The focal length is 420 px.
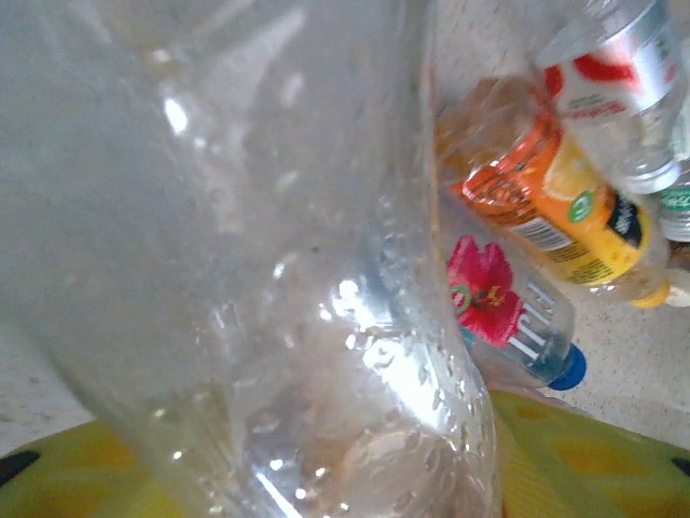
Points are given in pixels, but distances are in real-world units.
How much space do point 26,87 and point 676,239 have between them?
0.438 metres

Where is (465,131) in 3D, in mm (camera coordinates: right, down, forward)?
(59, -62, 204)

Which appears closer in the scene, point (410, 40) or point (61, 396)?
point (61, 396)

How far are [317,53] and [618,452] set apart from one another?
188 mm

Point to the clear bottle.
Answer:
(268, 270)

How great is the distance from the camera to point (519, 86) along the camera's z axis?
0.190 m

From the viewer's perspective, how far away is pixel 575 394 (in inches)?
12.37

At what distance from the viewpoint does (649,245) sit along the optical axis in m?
0.233

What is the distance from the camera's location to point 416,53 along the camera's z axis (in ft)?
0.724

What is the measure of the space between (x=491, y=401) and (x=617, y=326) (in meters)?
0.325

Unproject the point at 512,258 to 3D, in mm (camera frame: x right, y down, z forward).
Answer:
(76, 0, 189)

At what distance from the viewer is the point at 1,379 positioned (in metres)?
0.140

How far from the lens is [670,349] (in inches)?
15.47

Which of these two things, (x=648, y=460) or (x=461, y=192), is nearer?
(x=648, y=460)

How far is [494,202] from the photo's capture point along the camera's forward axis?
0.653ft

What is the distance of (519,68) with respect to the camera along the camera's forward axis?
0.265m

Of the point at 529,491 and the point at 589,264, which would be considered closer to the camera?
the point at 529,491

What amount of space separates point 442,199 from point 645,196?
276 mm
